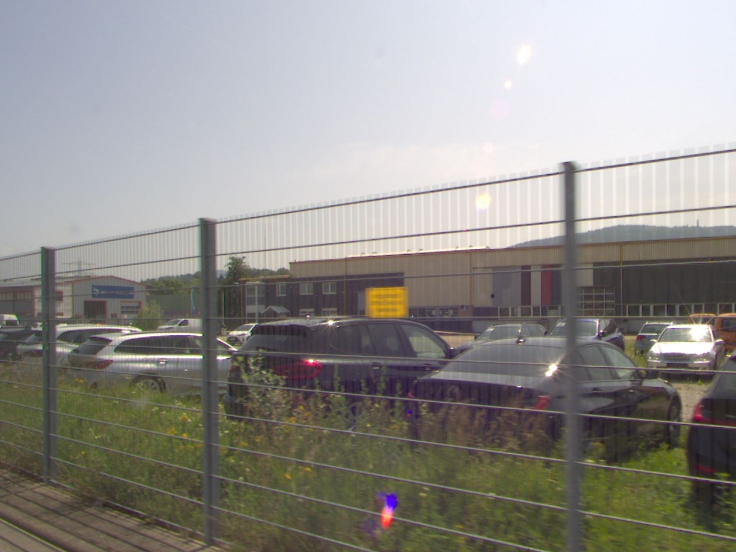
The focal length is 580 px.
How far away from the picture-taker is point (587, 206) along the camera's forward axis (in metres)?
2.31

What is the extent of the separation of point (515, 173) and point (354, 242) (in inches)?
40.2

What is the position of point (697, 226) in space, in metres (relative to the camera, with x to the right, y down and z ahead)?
(1.25, -0.18, 2.10)

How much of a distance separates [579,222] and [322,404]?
3582mm

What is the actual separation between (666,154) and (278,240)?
2.18 meters

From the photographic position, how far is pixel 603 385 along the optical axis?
2.29m

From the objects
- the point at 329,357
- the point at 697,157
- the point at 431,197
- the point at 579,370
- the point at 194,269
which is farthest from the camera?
the point at 194,269

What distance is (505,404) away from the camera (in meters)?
4.98

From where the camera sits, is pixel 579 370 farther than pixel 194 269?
No

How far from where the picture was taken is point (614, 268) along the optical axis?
2.27 metres

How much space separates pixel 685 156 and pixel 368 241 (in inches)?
61.8

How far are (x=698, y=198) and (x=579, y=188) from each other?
0.47m

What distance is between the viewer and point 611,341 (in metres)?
2.33

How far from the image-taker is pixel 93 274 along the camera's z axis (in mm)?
4993

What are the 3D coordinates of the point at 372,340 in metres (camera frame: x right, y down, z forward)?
(0.03, 0.33, 3.05)

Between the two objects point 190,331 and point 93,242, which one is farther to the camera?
point 93,242

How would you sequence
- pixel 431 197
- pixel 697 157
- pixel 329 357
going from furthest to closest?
pixel 329 357
pixel 431 197
pixel 697 157

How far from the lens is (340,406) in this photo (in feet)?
17.0

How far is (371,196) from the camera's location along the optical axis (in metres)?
3.06

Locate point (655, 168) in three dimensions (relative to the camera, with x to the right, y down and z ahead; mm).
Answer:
(1132, -408, 2207)

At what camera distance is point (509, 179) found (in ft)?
8.41

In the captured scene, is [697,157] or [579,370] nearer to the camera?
[697,157]

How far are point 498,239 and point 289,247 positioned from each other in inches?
51.7
